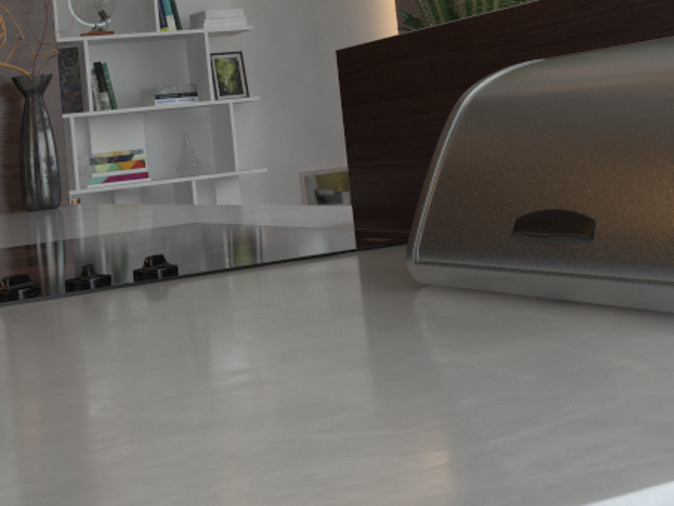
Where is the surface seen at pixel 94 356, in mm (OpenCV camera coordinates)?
(-134, 56, 751)

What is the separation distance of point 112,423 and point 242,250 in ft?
2.55

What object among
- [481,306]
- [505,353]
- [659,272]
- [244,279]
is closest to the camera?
[505,353]

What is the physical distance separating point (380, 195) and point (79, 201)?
5016 mm

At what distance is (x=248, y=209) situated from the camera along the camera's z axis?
2207 millimetres

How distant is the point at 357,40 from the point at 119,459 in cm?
673

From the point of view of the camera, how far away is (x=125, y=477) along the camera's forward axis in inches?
18.4

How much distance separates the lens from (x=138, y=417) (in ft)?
1.86

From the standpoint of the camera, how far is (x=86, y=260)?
4.69 feet

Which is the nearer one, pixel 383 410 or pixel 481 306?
pixel 383 410

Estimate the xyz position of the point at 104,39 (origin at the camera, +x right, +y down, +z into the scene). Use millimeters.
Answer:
(-1115, -1014, 6239)

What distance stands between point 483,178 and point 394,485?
441mm

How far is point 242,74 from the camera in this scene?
22.4 feet

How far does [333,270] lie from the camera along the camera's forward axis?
107 cm

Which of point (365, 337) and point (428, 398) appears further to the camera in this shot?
point (365, 337)

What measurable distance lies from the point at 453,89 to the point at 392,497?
89cm

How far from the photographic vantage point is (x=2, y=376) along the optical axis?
0.72 m

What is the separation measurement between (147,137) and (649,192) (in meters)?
6.10

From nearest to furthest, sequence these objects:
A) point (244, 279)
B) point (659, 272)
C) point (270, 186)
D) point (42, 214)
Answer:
1. point (659, 272)
2. point (244, 279)
3. point (42, 214)
4. point (270, 186)

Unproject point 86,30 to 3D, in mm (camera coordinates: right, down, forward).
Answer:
(-1250, -1100, 6493)

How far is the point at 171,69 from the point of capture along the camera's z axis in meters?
6.68

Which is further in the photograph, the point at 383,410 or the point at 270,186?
the point at 270,186

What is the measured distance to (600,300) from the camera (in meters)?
0.71
